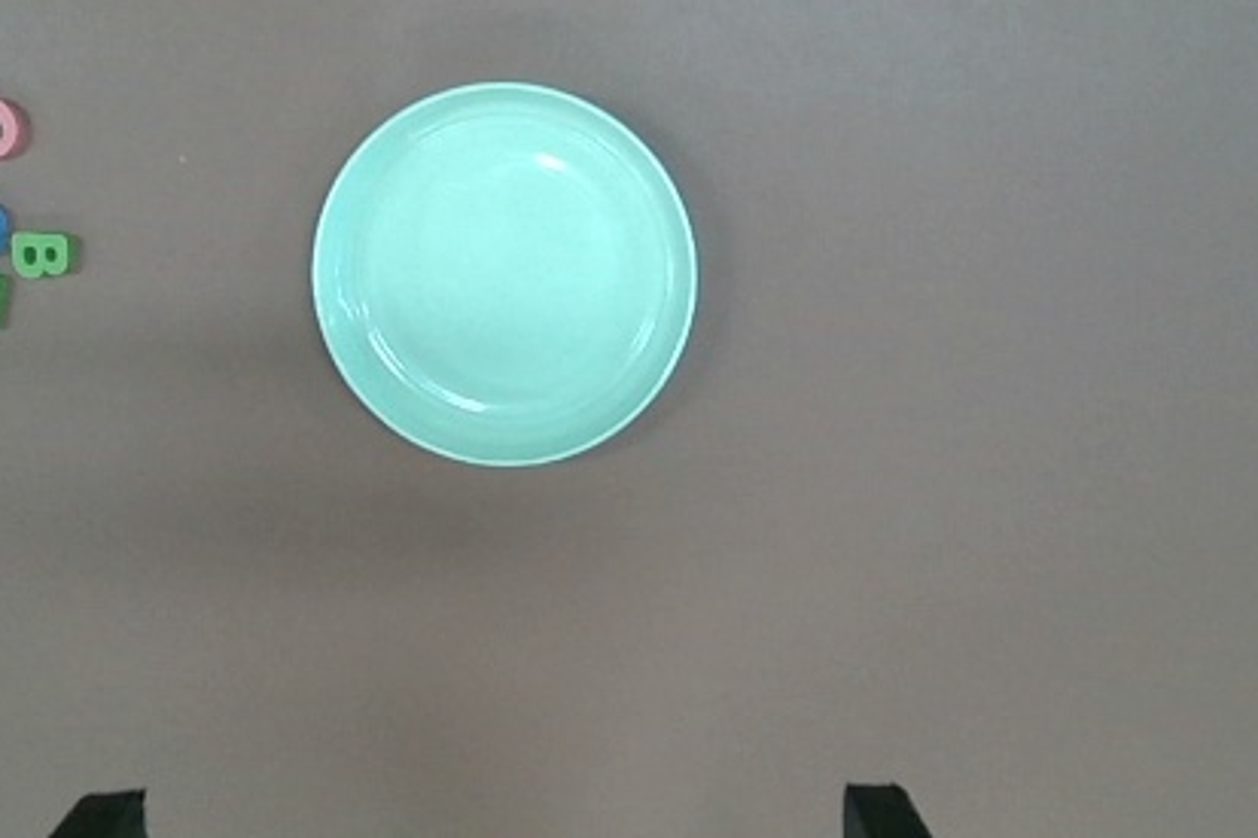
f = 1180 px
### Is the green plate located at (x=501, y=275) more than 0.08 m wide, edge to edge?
yep

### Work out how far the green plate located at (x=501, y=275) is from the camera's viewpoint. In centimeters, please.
63.1

